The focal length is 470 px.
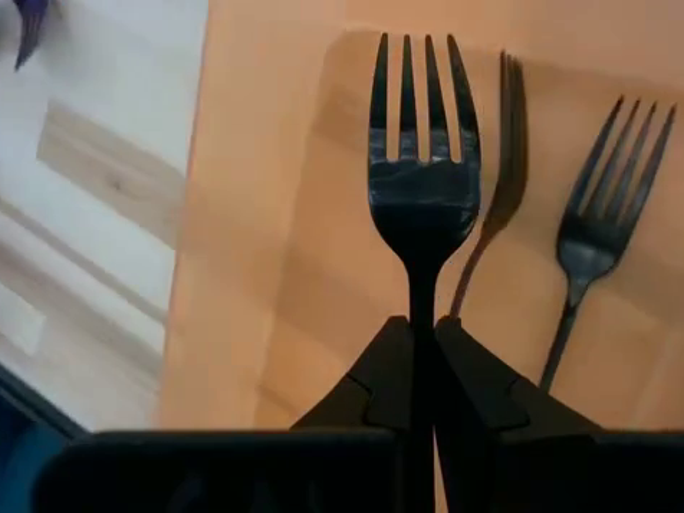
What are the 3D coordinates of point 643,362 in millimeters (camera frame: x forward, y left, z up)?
(180, -122, -43)

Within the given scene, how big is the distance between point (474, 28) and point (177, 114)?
154 millimetres

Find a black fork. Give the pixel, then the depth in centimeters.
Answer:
[416,168], 9.8 centimeters

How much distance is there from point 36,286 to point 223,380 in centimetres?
14.2

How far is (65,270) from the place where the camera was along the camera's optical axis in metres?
0.296

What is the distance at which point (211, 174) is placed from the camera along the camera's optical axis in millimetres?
247

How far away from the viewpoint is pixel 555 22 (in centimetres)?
17.3

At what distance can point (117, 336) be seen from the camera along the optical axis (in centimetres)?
29.3

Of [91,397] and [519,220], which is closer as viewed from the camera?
[519,220]

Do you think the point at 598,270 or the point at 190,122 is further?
the point at 190,122

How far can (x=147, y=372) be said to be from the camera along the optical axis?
0.287 m

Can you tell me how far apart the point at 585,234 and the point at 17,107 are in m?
0.317

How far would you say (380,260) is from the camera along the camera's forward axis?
0.217 m

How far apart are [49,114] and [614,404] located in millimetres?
330

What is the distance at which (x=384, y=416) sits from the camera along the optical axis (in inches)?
2.44

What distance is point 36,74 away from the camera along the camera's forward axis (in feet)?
0.908

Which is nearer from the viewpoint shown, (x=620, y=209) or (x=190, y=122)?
(x=620, y=209)

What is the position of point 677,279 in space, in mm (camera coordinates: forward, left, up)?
(170, -129, -9)
